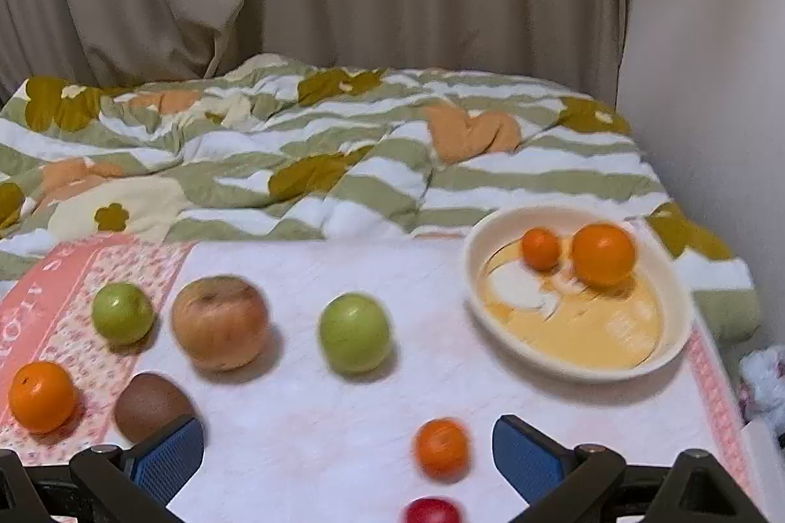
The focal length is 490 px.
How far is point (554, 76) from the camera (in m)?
1.321
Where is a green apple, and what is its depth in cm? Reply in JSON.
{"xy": [354, 324], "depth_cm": 32.3}
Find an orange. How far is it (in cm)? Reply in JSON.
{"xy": [43, 397], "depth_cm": 30.4}
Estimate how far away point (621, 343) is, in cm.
33.7
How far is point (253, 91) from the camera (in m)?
1.177
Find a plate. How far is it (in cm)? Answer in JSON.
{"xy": [501, 227], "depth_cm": 41.3}
